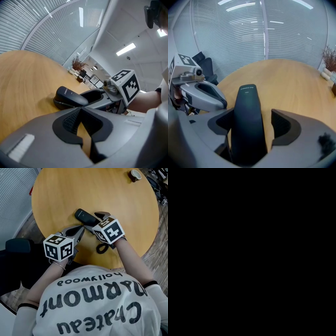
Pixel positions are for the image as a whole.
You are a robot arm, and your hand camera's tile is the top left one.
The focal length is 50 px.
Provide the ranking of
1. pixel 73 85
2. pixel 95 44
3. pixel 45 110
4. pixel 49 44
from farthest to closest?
pixel 95 44 > pixel 49 44 > pixel 73 85 > pixel 45 110

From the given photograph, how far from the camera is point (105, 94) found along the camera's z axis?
142 mm

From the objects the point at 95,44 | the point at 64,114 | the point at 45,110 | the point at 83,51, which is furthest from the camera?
the point at 95,44

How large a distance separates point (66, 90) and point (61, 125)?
95 millimetres

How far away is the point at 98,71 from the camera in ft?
14.31

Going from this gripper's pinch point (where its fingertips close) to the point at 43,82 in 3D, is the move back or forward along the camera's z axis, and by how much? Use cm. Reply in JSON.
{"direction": "forward", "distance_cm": 4.1}

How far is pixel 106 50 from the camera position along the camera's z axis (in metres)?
2.94

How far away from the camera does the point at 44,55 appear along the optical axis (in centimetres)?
51.3

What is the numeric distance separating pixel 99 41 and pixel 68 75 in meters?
3.60

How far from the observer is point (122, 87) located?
3.63 inches

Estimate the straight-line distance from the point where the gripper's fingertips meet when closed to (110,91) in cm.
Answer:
8.0

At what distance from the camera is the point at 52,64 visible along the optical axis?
0.40m

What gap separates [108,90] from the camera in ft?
0.47

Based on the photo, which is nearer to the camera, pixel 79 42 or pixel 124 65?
pixel 79 42

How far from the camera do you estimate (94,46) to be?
2437 mm

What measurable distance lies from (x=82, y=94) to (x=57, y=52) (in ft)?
3.06

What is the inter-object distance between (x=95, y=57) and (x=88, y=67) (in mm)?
1170

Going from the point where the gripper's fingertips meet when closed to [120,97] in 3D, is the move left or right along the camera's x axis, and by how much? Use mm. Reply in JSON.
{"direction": "right", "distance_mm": 83}

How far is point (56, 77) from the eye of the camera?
0.27 meters

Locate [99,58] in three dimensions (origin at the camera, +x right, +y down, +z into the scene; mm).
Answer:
(1140, -1884, 3359)

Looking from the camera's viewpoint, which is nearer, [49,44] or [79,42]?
[49,44]

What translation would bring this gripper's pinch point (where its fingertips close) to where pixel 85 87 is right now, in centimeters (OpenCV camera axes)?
(1.5, -0.4, 53.0)

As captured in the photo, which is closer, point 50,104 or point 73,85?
point 50,104

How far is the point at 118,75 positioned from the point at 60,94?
0.556 feet

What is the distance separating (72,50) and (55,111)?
1388 millimetres

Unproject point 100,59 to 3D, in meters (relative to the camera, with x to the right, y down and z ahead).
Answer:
(1.216, -1.840, 3.370)

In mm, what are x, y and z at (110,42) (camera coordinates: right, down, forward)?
(1628, -2489, 2253)
